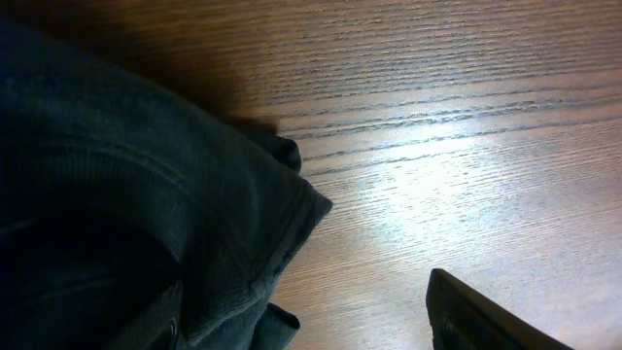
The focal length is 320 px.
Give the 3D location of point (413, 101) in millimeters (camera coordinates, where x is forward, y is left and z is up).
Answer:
(144, -47, 34)

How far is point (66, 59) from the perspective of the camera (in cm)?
8.1

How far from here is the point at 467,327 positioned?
2.86 inches

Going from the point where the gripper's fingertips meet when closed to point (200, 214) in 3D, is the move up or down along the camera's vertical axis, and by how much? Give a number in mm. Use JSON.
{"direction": "up", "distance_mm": 23}

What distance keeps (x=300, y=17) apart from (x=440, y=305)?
10.7 cm

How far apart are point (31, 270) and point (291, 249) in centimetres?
6.8

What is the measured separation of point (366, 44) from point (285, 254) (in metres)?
0.09

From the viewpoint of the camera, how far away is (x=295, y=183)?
0.10 m

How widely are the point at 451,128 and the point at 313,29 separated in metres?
0.08

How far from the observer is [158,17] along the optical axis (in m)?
0.11

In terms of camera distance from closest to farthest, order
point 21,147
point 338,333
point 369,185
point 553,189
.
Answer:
1. point 21,147
2. point 369,185
3. point 553,189
4. point 338,333

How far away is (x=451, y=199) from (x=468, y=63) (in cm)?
7.6

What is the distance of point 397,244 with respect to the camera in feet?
0.62

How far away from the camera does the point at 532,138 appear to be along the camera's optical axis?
6.71 inches

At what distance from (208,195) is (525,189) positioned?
18.6 cm

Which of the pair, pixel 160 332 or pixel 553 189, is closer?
pixel 160 332

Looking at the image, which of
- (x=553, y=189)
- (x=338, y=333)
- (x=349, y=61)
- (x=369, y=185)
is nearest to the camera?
(x=349, y=61)

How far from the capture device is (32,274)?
8.0 centimetres

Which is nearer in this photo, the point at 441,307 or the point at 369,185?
the point at 441,307

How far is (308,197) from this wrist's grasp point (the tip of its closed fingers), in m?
0.03

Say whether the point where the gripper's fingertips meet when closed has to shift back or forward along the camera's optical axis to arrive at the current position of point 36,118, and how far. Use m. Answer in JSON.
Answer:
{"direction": "back", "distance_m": 0.019}

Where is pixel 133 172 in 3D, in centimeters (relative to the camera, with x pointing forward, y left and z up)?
(8.5, 4.8, 0.1)

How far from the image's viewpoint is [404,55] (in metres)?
0.13

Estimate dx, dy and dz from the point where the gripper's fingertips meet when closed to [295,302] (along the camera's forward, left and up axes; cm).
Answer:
(10.0, 0.9, -4.5)

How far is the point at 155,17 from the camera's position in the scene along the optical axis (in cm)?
10.7

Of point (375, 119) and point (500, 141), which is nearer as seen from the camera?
point (375, 119)

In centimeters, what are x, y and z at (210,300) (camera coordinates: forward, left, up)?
(8.9, 2.9, -3.5)
